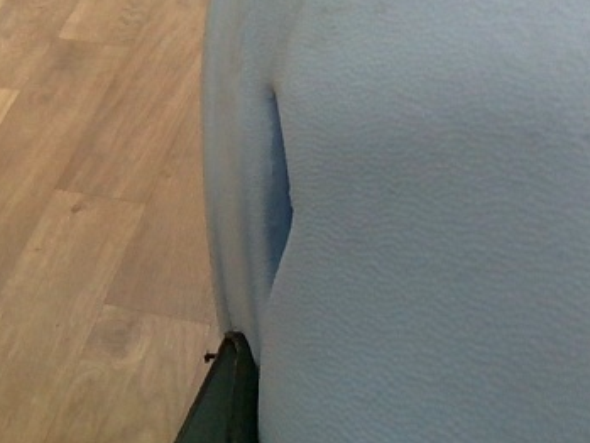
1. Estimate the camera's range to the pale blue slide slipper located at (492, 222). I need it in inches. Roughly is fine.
3 inches.
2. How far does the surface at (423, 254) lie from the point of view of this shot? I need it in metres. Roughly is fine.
0.07 metres.
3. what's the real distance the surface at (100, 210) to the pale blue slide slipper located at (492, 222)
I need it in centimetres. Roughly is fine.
71 centimetres.
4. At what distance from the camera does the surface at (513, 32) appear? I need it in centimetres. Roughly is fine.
7 centimetres.
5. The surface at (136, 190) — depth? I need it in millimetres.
749 millimetres.
